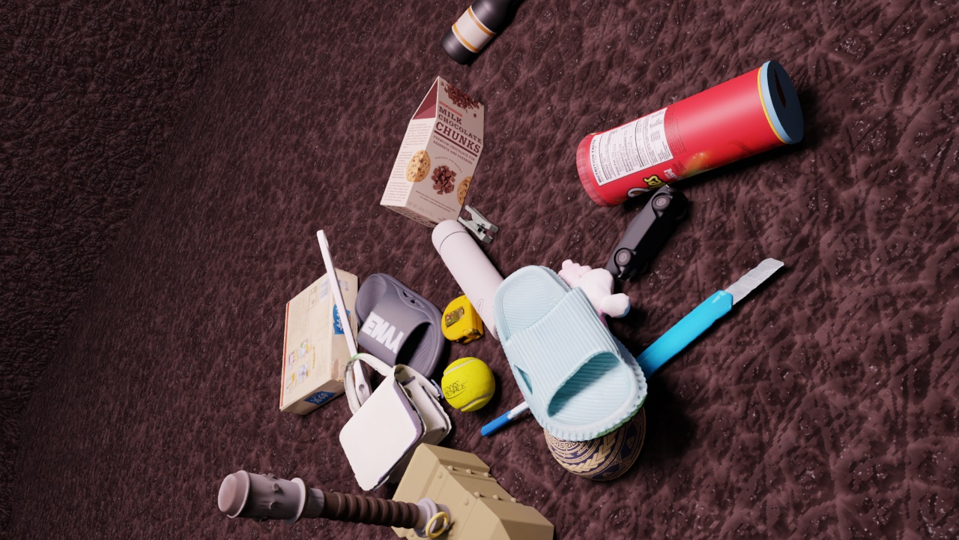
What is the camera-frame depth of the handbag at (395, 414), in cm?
93.2
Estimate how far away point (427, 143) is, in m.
1.005
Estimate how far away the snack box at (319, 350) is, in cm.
116.3
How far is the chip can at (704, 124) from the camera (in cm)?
71.4
